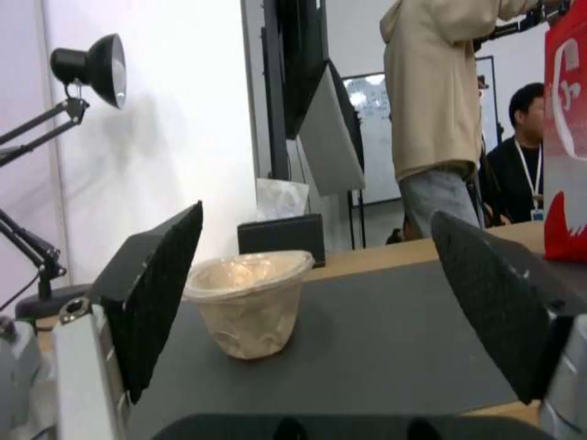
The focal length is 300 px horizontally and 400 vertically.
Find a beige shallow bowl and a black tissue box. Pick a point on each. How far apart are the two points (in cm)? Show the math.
Beige shallow bowl: pixel (245, 295), depth ≈ 24.3 cm
Black tissue box: pixel (296, 233), depth ≈ 67.5 cm
Offset across the image ≈ 5.4 cm
Depth offset = 67.5 - 24.3 = 43.2 cm
Total distance = sqrt(offset across the image^2 + depth offset^2) = sqrt(5.4^2 + 43.2^2) = 43.5 cm
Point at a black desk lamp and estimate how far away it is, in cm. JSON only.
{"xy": [98, 68], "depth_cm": 64.0}
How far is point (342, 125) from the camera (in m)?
1.90
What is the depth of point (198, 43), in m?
0.85
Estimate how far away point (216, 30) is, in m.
0.85
